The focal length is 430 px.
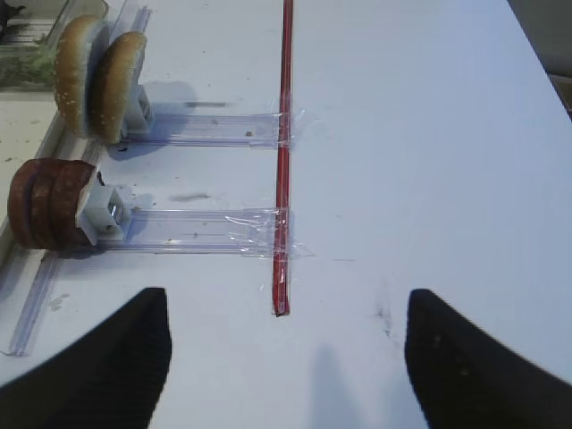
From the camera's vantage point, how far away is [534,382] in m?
0.074

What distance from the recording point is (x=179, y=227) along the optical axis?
1.111 feet

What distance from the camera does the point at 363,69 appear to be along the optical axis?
45.6 cm

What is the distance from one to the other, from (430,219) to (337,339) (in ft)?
0.408

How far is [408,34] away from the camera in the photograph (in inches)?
19.47

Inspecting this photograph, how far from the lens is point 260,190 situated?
1.184 feet

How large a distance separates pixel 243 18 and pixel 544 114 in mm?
336

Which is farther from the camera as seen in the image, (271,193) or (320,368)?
(271,193)

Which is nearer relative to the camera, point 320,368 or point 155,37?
point 320,368

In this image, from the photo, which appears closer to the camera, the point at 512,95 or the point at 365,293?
the point at 365,293

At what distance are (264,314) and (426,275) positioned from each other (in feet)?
0.394

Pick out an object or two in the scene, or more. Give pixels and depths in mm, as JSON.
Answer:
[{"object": "patties", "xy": [50, 201], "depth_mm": 284}]

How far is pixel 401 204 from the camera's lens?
35.4 cm

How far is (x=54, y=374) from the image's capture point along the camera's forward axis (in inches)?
3.01

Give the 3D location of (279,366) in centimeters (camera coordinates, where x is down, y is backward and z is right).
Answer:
(10.5, -27.8, -0.6)

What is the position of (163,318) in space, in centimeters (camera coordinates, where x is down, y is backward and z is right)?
(3.0, -11.3, -3.2)

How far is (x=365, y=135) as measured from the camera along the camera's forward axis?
0.400 m

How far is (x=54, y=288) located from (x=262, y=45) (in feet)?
1.046
